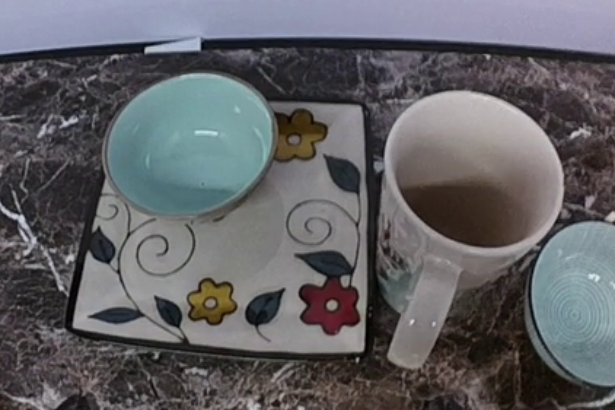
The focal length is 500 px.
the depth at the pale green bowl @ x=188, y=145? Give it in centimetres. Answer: 36.8
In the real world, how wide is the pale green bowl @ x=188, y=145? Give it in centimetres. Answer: 11.8
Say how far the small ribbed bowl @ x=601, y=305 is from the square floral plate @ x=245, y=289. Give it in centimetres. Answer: 25.2
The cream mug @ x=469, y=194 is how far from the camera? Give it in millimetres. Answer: 274
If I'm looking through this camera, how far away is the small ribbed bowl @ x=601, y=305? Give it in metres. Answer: 0.282
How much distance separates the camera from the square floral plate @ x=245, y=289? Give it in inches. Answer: 13.2
